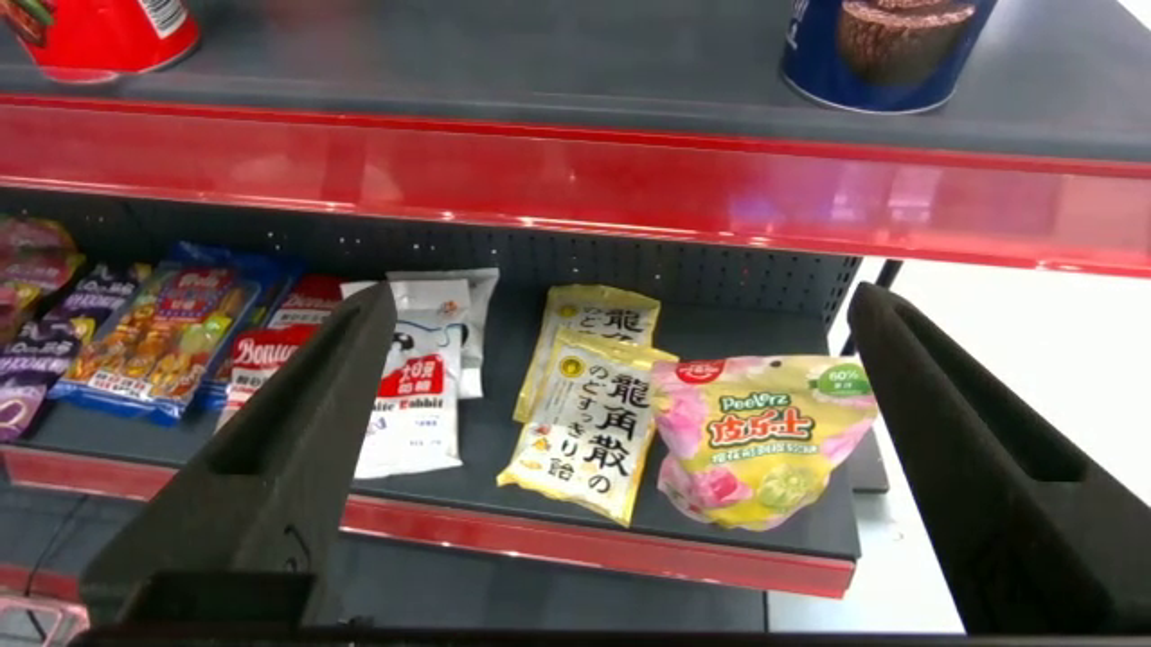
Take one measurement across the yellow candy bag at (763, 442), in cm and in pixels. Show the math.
Physical size ≈ 14.8 cm
Edge pixels: (668, 447), (858, 439)
Size in the image = sqrt((858 - 668)^2 + (447 - 439)^2) = 190 px
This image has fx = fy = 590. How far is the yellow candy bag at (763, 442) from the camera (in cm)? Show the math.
Distance from the camera = focal length * physical size / size in the image = 590 * 14.8 / 190 = 46.0 cm
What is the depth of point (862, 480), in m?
1.11
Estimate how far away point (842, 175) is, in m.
0.21
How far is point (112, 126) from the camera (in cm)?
24.0
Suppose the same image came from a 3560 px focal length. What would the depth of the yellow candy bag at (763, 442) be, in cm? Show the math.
Distance from the camera = focal length * physical size / size in the image = 3560 * 14.8 / 190 = 277.3 cm
